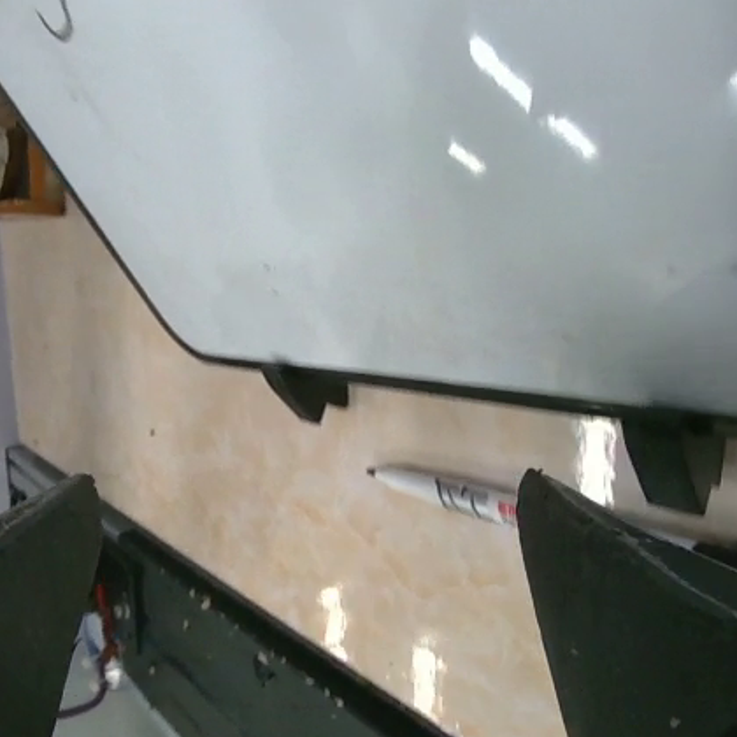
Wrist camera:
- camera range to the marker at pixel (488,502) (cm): 23.0
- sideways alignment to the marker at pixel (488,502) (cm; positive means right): 5.7
